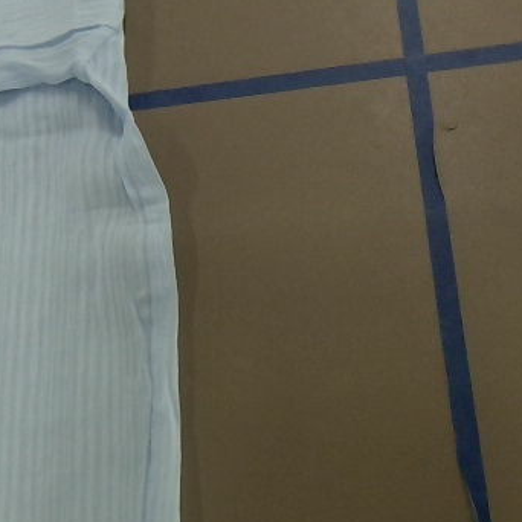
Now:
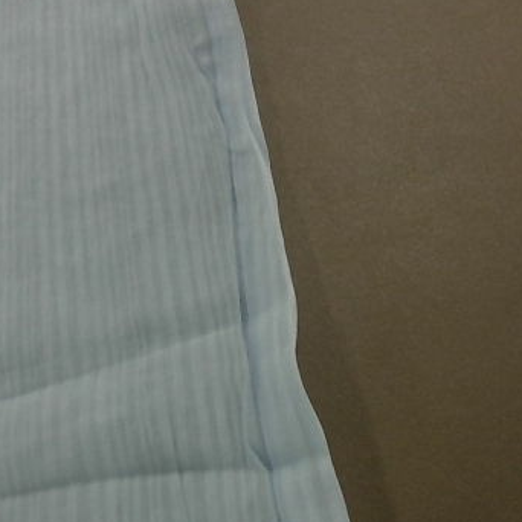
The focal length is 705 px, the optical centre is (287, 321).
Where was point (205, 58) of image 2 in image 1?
[145, 311]
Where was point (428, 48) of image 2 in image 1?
[324, 330]
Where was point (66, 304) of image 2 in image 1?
out of view
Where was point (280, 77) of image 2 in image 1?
[202, 337]
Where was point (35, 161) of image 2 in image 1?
[3, 388]
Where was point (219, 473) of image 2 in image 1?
out of view
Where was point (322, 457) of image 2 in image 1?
out of view
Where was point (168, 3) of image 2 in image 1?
[123, 247]
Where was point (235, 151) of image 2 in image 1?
[156, 410]
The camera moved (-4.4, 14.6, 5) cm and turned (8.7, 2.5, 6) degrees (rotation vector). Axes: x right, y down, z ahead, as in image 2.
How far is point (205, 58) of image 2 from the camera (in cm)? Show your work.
Same point in image 1: (145, 311)
Lens distortion: small
Corrected for the turn = (145, 311) rotated by (-8.7, -2.5, -6) degrees = (116, 436)
Disparity in y = 436 - 58 = 378 px
Pixels from centre = 436 - 321 = 115 px
Depth = (focal length × move down - pixels from centre × move ahead) / disparity = (705 × 14.6 - 115 × 5) / 378 = (10293 - 575) / 378 = 9718 / 378 = 25.7 cm
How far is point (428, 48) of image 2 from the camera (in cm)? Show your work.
Same point in image 1: (324, 330)
Lens distortion: small
Corrected for the turn = (324, 330) rotated by (-8.7, -2.5, -6) degrees = (300, 435)
Disparity in y = 435 - 48 = 387 px
Pixels from centre = 435 - 321 = 114 px
Depth = (focal length × move down - pixels from centre × move ahead) / disparity = (705 × 14.6 - 114 × 5) / 387 = (10293 - 570) / 387 = 9723 / 387 = 25.1 cm
